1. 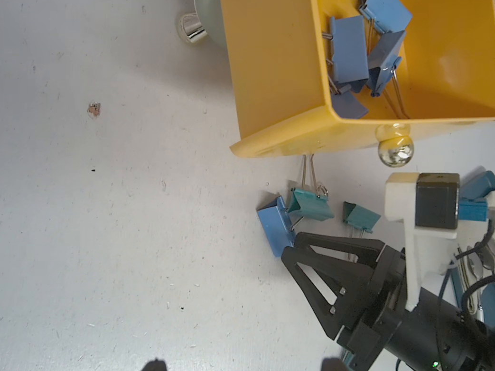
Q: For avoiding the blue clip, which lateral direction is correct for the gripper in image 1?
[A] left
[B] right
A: [A]
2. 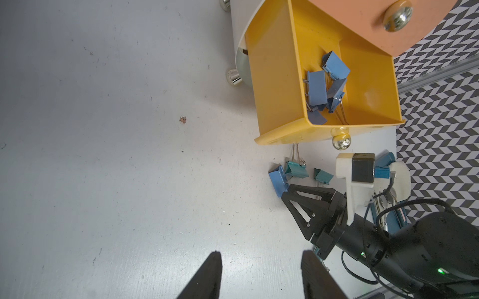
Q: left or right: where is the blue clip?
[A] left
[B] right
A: [B]
